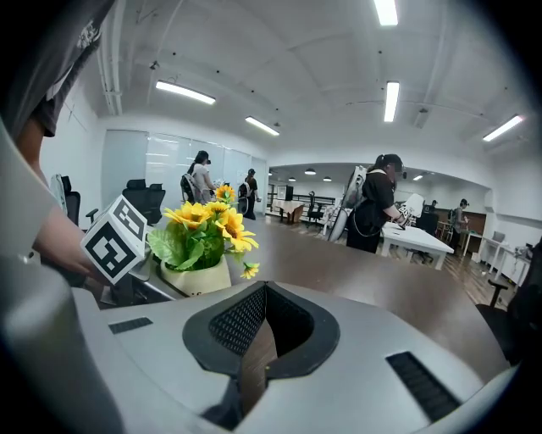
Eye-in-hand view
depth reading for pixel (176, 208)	3.1 m.
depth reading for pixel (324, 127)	3.8 m.
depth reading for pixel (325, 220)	3.2 m.
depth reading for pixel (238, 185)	4.7 m.
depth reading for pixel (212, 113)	3.1 m.
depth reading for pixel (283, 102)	3.1 m.
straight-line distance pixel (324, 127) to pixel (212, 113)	3.8 m.
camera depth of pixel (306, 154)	4.5 m.
